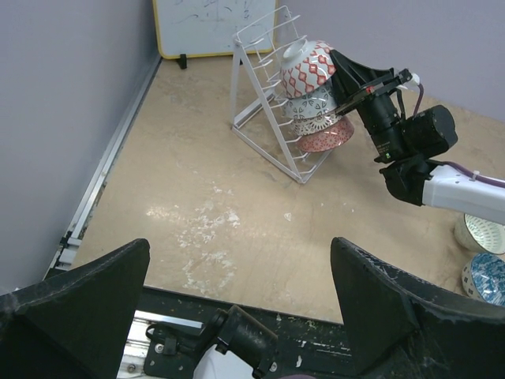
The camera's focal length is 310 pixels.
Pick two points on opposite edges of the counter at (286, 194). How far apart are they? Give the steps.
Real size ≈ 73.3 cm
Edge pixels: (120, 155), (451, 234)
Apparent size = √((451 - 120)² + (234 - 155)²) = 340 px
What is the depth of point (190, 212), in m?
0.555
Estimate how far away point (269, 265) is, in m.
0.550
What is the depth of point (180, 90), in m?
0.679
